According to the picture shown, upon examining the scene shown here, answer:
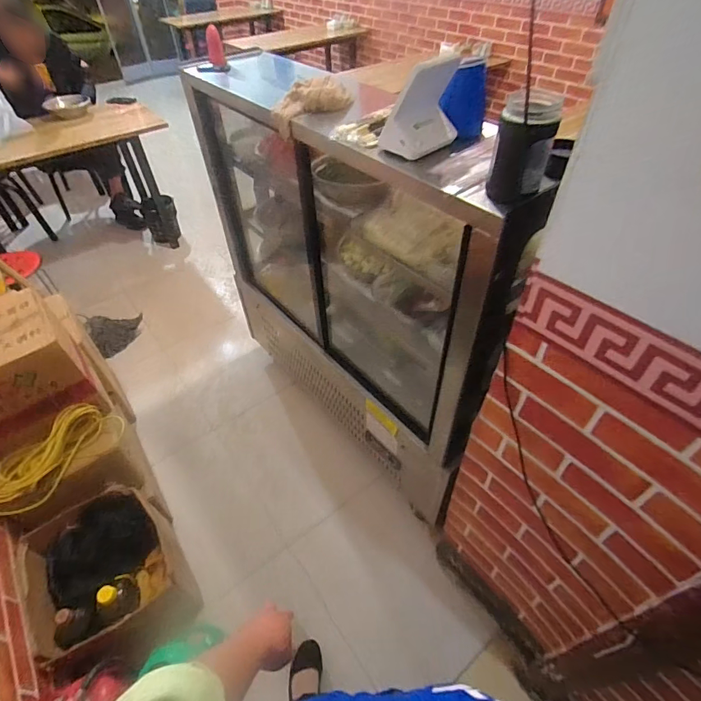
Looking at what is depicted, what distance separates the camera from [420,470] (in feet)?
4.636

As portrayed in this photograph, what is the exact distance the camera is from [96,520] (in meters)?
1.190

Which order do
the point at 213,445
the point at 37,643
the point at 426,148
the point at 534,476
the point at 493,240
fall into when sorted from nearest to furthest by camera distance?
the point at 493,240 < the point at 426,148 < the point at 534,476 < the point at 37,643 < the point at 213,445

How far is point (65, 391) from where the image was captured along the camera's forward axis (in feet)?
3.791

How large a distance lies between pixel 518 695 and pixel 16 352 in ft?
5.161

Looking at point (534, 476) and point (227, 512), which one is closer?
point (534, 476)

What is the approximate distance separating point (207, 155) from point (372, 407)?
1.031m

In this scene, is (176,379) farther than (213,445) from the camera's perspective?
Yes

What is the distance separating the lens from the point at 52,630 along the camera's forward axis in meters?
1.033

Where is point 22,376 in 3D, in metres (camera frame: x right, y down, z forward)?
(-0.848, 0.067, 1.084)

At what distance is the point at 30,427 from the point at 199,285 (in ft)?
4.605

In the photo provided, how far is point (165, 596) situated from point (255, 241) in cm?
117.1

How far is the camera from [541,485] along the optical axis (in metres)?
0.818

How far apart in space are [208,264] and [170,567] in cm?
187.4

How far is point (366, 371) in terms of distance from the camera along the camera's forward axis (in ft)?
5.092

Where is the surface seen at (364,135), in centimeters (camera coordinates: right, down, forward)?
(2.6, -39.5, 77.3)

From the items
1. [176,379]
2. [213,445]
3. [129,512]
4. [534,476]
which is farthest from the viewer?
[176,379]

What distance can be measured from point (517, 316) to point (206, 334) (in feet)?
5.636

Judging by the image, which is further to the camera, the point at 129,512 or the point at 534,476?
the point at 129,512

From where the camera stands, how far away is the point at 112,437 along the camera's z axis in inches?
49.77

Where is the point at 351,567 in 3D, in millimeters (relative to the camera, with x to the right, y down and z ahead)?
(3, 684, 1322)

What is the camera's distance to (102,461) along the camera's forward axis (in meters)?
1.241

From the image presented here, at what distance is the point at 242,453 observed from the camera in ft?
5.142
